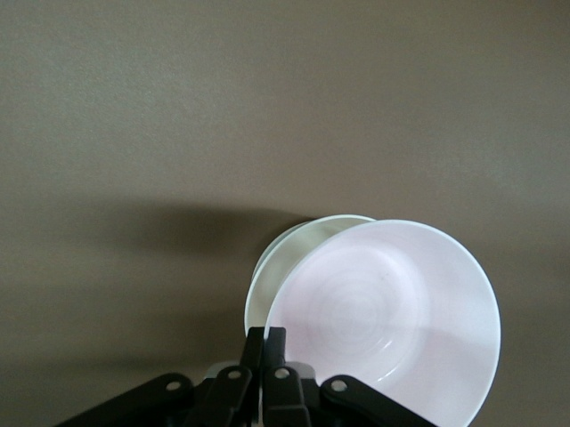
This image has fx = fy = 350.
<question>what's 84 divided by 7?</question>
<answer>84 divided by 7 is 12.</answer>
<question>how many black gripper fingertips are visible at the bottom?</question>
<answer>Two fingertips</answer>
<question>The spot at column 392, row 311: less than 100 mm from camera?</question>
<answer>no</answer>
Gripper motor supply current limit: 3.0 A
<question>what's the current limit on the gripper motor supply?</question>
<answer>The gripper motor supply current limit is 3.0 A.</answer>
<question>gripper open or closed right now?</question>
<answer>Closed, fingertips together</answer>
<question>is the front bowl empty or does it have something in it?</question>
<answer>The front bowl is empty.</answer>
